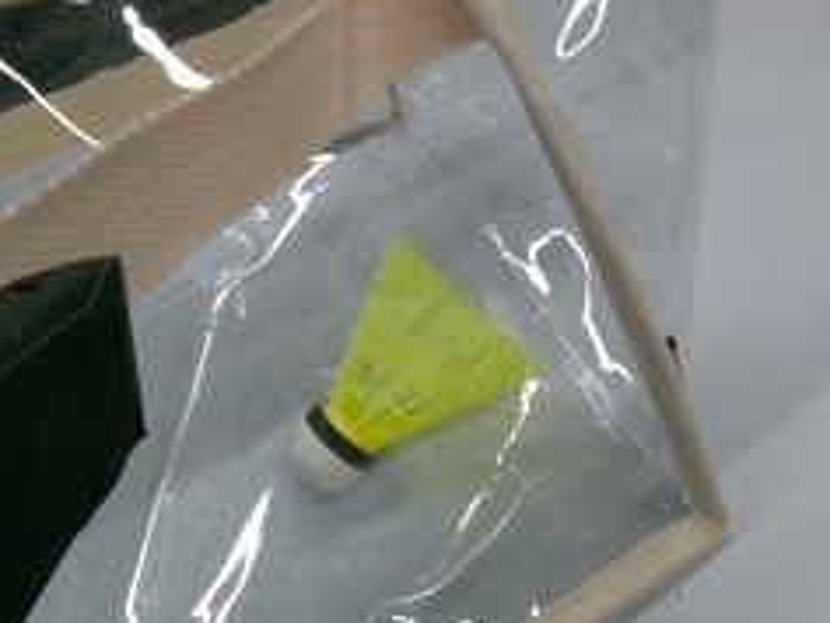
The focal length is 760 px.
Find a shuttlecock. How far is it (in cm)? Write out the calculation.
Position in the image: (415, 362)
Edges: (303, 478), (467, 301)
Apparent size = sqrt((467 - 303)^2 + (478 - 301)^2) = 241 px
Physical size: about 7.8 cm
Depth = focal length * physical size / apparent size = 760 * 7.8 / 241 = 24.6 cm
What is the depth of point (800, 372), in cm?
26.4
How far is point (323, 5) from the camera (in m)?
0.162
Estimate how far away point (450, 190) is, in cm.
33.6
